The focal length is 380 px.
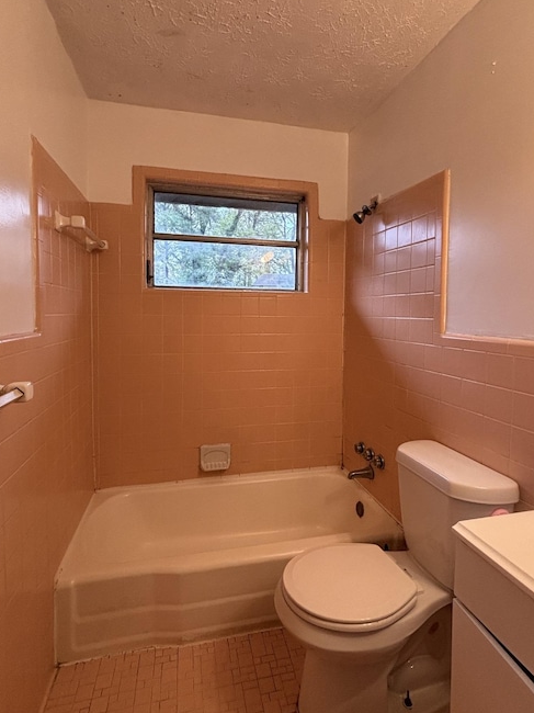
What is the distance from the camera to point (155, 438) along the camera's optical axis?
213 centimetres

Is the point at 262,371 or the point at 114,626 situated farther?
the point at 262,371

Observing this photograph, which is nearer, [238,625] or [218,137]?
[238,625]

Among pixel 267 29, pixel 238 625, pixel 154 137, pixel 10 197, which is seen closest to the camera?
pixel 10 197

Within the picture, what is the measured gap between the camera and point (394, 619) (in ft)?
3.75

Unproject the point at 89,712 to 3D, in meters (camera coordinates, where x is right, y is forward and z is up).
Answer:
(-0.58, 1.33, -1.16)

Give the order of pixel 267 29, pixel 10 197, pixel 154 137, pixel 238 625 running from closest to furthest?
pixel 10 197
pixel 267 29
pixel 238 625
pixel 154 137

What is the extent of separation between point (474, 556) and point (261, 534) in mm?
1582

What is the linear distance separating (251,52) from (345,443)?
6.72 ft

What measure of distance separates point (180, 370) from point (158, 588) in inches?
39.6

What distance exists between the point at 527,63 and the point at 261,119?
4.45 feet

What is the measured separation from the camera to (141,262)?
201 cm

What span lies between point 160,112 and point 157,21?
2.14 ft

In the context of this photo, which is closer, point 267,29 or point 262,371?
point 267,29

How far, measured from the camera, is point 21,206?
110cm

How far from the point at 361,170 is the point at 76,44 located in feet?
4.74

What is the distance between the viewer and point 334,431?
2.36m

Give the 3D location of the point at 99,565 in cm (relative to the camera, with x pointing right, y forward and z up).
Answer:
(-67, 158, -83)

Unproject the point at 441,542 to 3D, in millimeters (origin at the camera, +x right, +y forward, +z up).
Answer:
(559, 1242, -588)

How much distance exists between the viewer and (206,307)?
2.10 metres

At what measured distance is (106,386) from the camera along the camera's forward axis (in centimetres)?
205

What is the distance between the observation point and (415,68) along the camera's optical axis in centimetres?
153

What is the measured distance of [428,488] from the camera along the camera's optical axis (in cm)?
128
